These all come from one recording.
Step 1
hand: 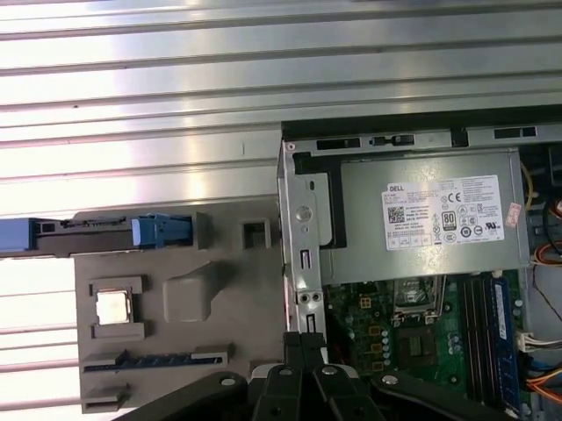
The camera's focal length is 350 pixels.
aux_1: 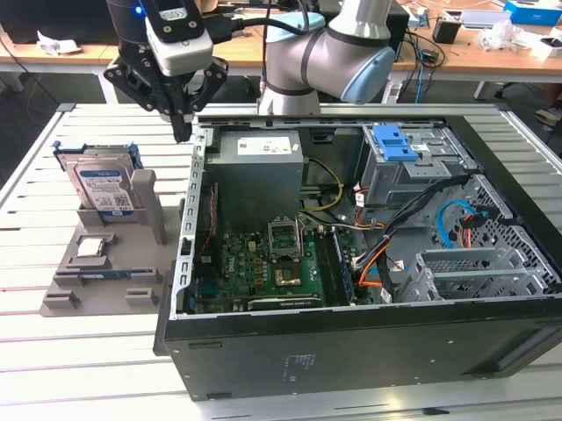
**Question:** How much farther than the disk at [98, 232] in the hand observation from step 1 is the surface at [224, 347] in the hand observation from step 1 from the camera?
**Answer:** 13.7 cm

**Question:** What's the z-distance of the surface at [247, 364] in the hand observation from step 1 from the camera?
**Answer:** 36.4 cm

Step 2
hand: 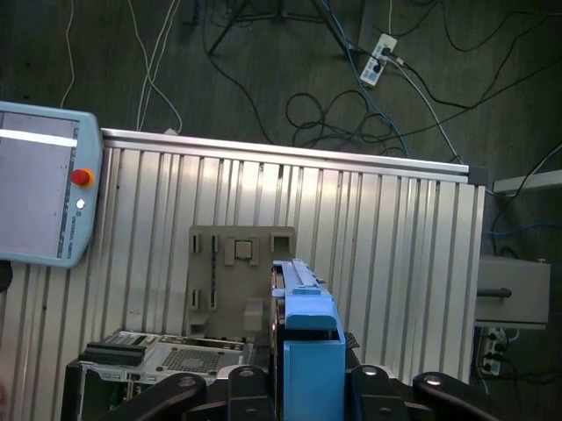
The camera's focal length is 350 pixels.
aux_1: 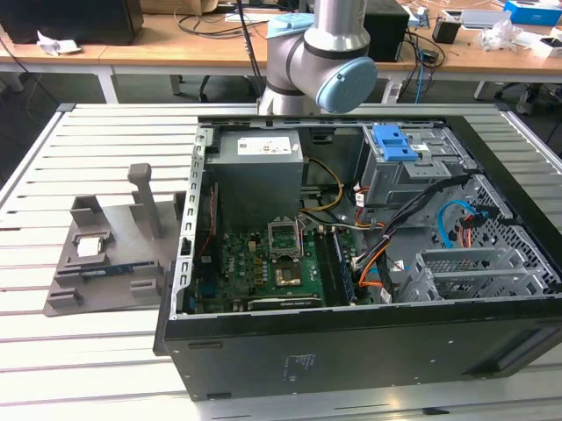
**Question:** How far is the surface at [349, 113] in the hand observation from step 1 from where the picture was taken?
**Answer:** 38.6 cm

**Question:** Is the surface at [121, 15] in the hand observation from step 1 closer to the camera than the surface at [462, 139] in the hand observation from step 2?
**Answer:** Yes

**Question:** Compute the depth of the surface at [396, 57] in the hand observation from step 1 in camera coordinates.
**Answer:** 39.0 cm

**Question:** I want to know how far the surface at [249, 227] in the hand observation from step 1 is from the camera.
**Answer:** 34.6 cm

